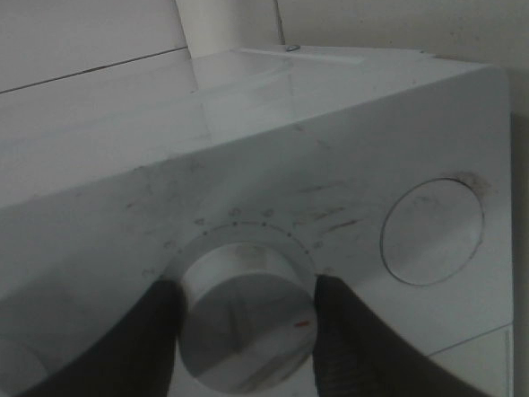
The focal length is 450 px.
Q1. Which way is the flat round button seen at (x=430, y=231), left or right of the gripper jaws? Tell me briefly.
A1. It's right for the flat round button seen at (x=430, y=231).

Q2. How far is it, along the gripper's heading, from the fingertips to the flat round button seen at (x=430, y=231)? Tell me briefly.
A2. The flat round button seen at (x=430, y=231): 2.6 centimeters.

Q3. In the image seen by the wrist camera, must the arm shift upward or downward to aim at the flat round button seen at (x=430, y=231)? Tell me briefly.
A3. Nudge it up.

